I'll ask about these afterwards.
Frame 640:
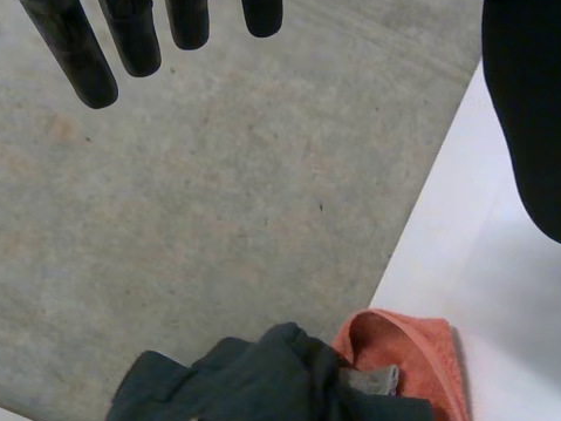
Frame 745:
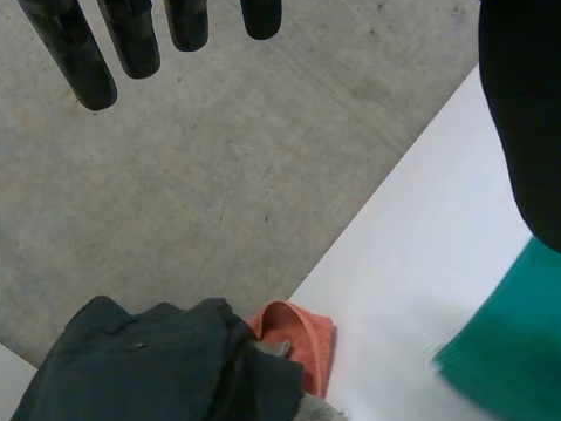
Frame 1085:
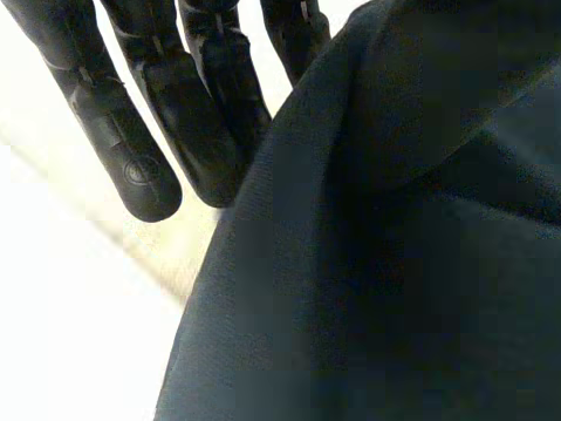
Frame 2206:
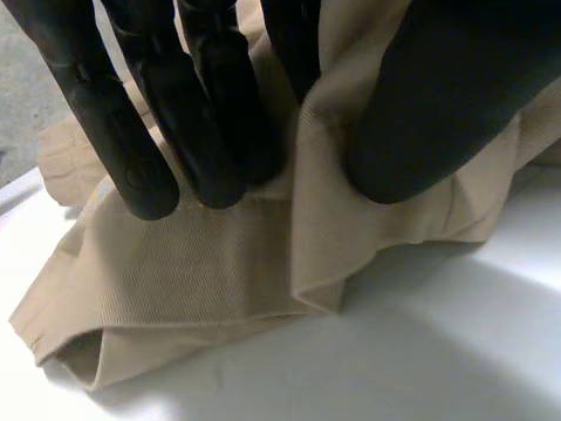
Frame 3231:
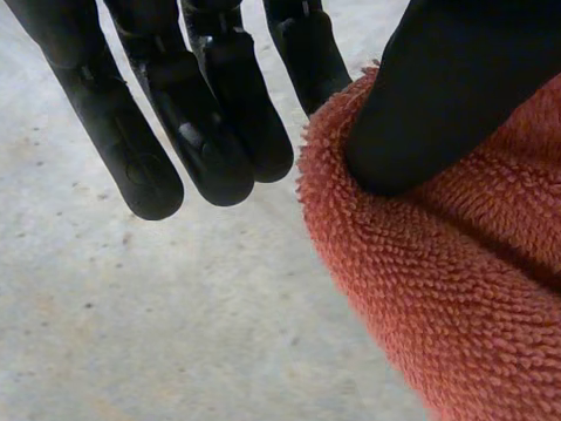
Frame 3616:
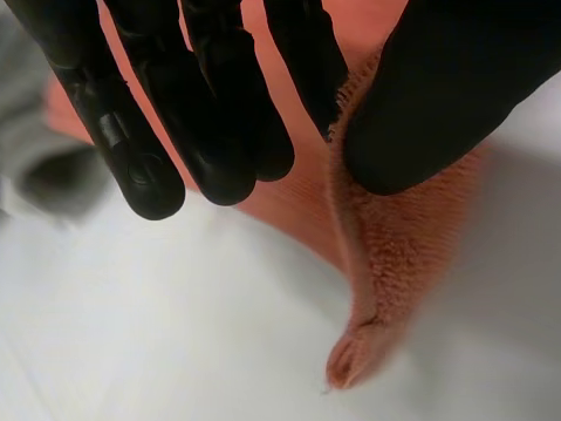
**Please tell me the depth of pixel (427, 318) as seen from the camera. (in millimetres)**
166

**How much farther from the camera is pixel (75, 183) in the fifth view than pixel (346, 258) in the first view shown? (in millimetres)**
175

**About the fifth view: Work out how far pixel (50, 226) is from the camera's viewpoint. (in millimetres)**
688

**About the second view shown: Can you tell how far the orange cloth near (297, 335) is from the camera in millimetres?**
461

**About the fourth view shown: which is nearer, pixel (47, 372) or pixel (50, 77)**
pixel (47, 372)

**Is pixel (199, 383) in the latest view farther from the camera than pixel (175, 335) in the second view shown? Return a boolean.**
False

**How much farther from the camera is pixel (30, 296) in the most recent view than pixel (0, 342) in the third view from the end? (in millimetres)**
184

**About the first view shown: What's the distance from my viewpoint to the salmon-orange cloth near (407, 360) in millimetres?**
321

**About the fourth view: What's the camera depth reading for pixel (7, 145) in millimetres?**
538

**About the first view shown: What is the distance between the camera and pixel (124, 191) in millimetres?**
522

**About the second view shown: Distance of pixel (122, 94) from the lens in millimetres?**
620

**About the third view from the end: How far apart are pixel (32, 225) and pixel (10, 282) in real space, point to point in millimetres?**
83

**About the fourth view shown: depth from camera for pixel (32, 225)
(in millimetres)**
331

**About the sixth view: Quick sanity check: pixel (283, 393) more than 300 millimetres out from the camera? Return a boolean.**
False

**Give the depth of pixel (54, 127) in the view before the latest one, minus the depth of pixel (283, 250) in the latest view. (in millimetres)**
552

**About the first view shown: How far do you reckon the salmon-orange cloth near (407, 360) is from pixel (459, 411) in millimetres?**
57

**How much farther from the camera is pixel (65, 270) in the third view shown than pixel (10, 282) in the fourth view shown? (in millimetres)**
190

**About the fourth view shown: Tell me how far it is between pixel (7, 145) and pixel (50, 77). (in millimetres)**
95

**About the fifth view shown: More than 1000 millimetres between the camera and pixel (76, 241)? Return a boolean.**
False

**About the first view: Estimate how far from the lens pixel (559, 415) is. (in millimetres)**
220

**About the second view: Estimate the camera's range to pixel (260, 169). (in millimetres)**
660

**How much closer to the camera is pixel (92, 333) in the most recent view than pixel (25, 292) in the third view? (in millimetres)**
117

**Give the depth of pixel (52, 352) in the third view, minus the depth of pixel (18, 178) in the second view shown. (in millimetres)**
-191

